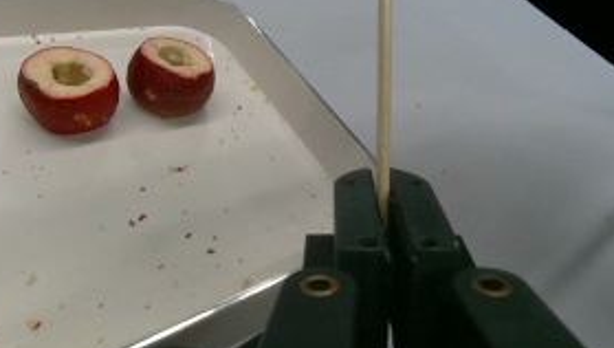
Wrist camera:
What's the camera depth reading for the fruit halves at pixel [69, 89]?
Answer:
Depth: 0.155m.
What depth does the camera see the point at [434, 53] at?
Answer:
0.300m or so.
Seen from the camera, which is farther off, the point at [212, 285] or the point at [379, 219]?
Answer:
That would be the point at [212, 285].
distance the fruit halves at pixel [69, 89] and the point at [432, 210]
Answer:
My estimate is 0.127m.
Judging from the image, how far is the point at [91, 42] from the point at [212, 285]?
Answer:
About 0.121m.
